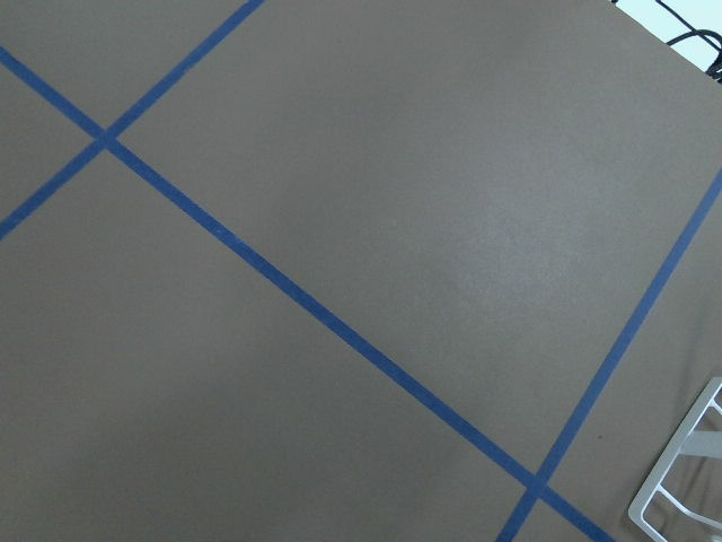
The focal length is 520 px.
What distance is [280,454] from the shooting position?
33.9cm

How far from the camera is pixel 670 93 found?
46.7 cm

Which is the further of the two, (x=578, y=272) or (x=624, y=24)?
(x=624, y=24)

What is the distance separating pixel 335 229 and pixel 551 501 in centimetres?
24.2

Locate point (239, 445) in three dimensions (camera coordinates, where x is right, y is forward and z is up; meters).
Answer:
(-0.079, 0.337, -0.114)

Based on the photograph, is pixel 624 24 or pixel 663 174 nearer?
pixel 663 174

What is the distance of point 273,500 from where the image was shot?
33.1 centimetres

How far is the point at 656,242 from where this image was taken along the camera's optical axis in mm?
424

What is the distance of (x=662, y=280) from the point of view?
416 millimetres

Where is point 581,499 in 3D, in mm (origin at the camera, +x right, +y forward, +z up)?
(152, 361, -159)

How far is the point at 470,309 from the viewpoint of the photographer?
15.16 inches

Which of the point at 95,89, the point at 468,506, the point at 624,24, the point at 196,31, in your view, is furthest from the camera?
the point at 624,24

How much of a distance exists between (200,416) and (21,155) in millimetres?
223

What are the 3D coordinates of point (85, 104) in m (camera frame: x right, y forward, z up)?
(-0.204, 0.383, 0.121)

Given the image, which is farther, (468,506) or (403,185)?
(403,185)

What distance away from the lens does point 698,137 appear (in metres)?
0.459

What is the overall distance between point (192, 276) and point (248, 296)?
0.041 m

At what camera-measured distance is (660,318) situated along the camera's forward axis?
0.406m

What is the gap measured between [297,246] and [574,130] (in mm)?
256

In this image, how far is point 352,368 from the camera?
0.361 m

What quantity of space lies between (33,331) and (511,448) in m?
0.329

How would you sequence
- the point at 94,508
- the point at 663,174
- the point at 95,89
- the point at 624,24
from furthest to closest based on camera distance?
the point at 624,24 > the point at 663,174 > the point at 95,89 > the point at 94,508

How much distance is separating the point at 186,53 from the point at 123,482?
312 millimetres
